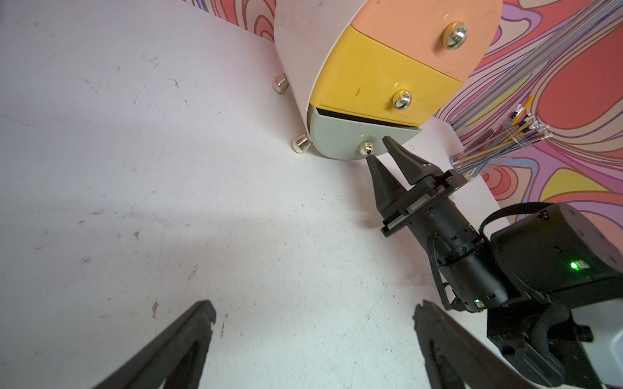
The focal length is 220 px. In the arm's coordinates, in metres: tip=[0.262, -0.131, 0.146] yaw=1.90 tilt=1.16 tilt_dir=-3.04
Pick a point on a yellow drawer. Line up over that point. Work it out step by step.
Yellow drawer: at (371, 84)
Where the gripper would land: (241, 338)
Gap right in the image ≈ 0.065 m
Gap up in the image ≈ 0.211 m
Image right, in the arm's axes = (cos(yaw), sin(yaw)) = (cos(1.90), sin(1.90)) = (-0.323, 0.946)
Image up, in the arm's axes = (-sin(yaw), cos(yaw)) = (-0.946, -0.323)
Move = gap right × image right + gap up × image up = 0.065 × (-0.323, 0.946) + 0.211 × (-0.946, -0.323) = (-0.221, -0.007) m
Goal = tip + move = (0.262, -0.131) + (-0.221, -0.007) = (0.041, -0.138) m
Distance to move = √((-0.221)² + (-0.007)²) = 0.221 m
Lined up already (within 0.02 m)? 0.221 ≥ 0.02, so no
